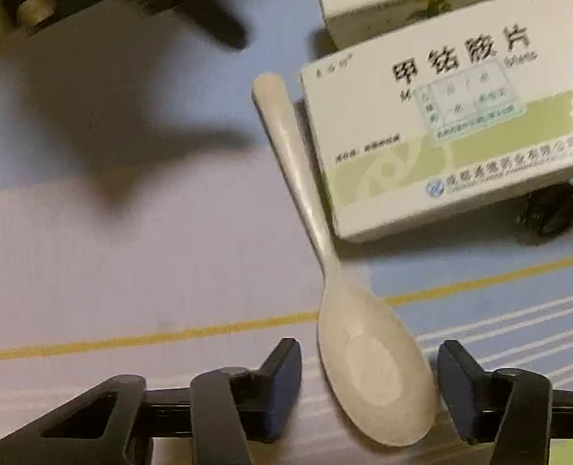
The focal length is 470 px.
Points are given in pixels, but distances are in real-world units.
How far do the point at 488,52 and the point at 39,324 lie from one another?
17.8 cm

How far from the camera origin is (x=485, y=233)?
0.17 meters

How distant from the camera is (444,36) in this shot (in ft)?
0.47

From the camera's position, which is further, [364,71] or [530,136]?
[364,71]

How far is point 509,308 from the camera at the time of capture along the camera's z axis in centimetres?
16.5

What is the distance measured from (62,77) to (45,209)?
0.193 ft

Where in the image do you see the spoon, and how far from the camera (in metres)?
[374,373], 0.150 metres

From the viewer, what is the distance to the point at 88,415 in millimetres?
77

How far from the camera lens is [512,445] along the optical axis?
0.211 ft

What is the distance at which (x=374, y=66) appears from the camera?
0.15m

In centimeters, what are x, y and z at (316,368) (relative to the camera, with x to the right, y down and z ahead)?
(0.9, 4.5, 15.6)

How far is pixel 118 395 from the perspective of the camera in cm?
8.2

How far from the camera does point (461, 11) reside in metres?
0.14

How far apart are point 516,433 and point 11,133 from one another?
203 millimetres

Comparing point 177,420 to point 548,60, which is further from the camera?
point 548,60

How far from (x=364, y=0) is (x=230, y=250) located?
0.10 meters

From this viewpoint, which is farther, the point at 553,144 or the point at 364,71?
the point at 364,71

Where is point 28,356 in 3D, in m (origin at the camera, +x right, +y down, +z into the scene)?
(-0.095, 0.044, 0.153)
